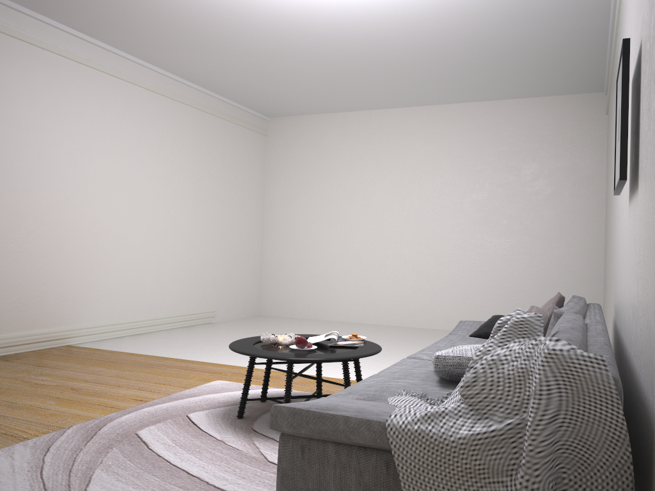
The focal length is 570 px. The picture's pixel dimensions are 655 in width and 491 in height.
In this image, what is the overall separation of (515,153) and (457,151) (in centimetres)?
81

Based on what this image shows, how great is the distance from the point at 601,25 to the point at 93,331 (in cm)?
593

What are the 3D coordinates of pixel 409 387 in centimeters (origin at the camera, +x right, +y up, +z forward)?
(25, -59, 238)

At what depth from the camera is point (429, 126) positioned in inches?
322

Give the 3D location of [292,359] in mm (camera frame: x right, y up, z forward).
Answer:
(-310, -613, 3061)

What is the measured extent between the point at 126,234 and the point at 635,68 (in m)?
5.55

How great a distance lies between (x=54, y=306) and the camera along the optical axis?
5639mm

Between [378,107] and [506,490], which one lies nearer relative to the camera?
[506,490]

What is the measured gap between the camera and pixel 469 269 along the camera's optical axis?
7.90 metres

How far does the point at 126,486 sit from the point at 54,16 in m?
4.80

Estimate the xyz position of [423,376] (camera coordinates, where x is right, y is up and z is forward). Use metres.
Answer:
(0.34, -0.60, 2.61)

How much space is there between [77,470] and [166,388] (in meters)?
1.59

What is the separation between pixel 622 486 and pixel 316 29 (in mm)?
4977

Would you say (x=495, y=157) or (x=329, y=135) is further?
(x=329, y=135)

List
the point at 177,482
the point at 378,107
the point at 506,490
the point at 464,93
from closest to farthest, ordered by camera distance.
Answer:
the point at 506,490 → the point at 177,482 → the point at 464,93 → the point at 378,107

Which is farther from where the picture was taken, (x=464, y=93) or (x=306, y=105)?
(x=306, y=105)

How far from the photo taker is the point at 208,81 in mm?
7345

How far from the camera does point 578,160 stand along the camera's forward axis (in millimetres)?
7384

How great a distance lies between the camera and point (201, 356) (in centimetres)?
546

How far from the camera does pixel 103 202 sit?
6180 millimetres

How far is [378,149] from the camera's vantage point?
8470 mm

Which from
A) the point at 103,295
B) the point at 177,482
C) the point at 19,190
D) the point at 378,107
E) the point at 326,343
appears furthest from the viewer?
the point at 378,107

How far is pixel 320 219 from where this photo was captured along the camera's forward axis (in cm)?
882
